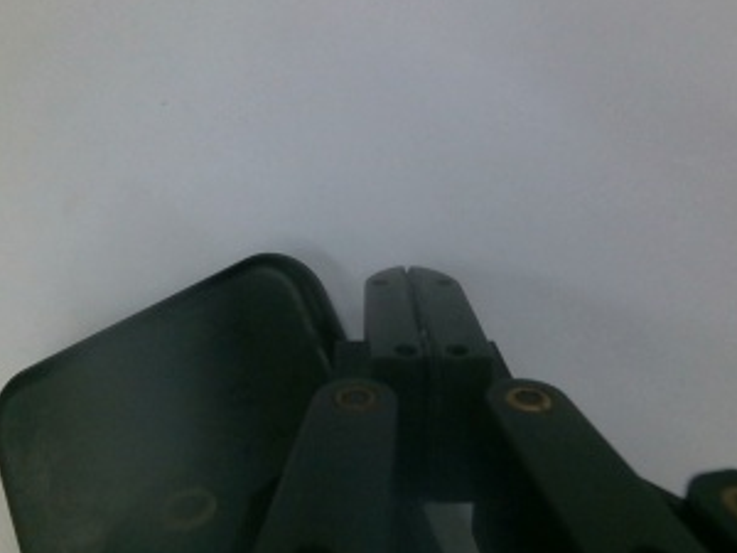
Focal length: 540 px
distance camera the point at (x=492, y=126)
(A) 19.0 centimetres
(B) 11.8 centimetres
(B) 11.8 centimetres
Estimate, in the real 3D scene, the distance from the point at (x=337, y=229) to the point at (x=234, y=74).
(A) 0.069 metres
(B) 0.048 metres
(B) 0.048 metres
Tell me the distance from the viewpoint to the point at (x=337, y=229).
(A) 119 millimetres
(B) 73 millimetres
(A) 119 millimetres
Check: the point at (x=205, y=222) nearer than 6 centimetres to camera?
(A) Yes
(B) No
(B) No
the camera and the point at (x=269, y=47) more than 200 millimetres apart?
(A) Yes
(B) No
(B) No
